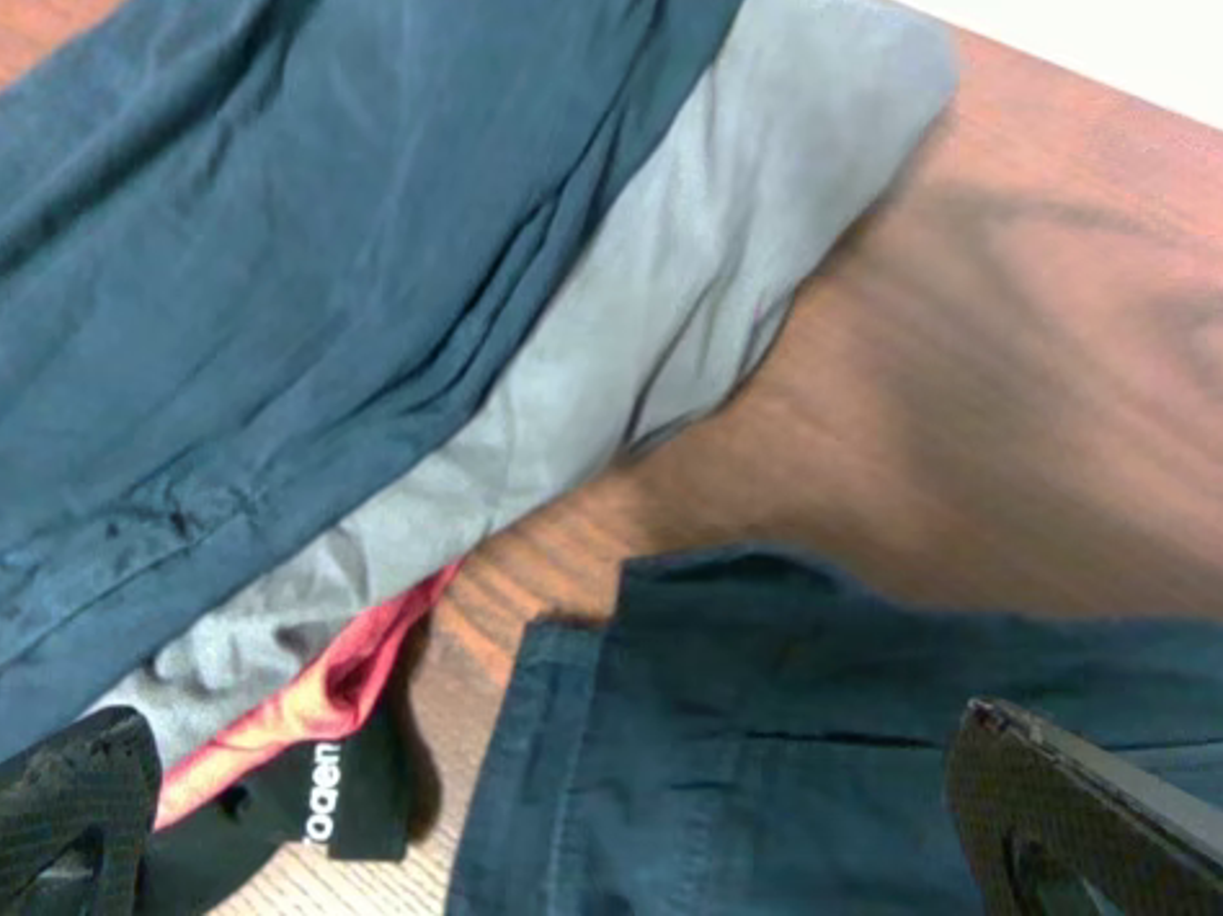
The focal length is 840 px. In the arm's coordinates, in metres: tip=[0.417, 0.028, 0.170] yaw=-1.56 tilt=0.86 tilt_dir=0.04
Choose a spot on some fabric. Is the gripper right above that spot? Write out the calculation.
Fabric: at (161, 313)
Spot straight below the gripper: (566, 788)
Gap right in the picture ≈ -0.138 m
Gap up in the picture ≈ 0.150 m
Picture right, in the arm's axes = (cos(yaw), sin(yaw)) = (cos(-1.56), sin(-1.56)) = (0.011, -1.000)
Picture up, in the arm's axes = (-sin(yaw), cos(yaw)) = (1.000, 0.011)
Move = gap right * picture right + gap up * picture up = -0.138 * (0.011, -1.000) + 0.150 * (1.000, 0.011) = (0.148, 0.140) m
Goal = tip + move = (0.417, 0.028) + (0.148, 0.140) = (0.565, 0.168) m
Length of the move = sqrt(0.148^2 + 0.140^2) = 0.204 m
Lined up (within 0.02 m)? 0.204 >= 0.02, so no
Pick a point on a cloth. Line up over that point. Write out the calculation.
Cloth: at (710, 777)
Spot straight below the gripper: (566, 788)
Gap right in the picture ≈ 0.043 m
Gap up in the picture ≈ 0.004 m
Picture right, in the arm's axes = (cos(yaw), sin(yaw)) = (cos(-1.56), sin(-1.56)) = (0.011, -1.000)
Picture up, in the arm's axes = (-sin(yaw), cos(yaw)) = (1.000, 0.011)
Move = gap right * picture right + gap up * picture up = 0.043 * (0.011, -1.000) + 0.004 * (1.000, 0.011) = (0.004, -0.043) m
Goal = tip + move = (0.417, 0.028) + (0.004, -0.043) = (0.421, -0.015) m
Length of the move = sqrt(0.004^2 + (-0.043)^2) = 0.043 m
Lined up to begin with (within 0.02 m)? 0.043 >= 0.02, so no
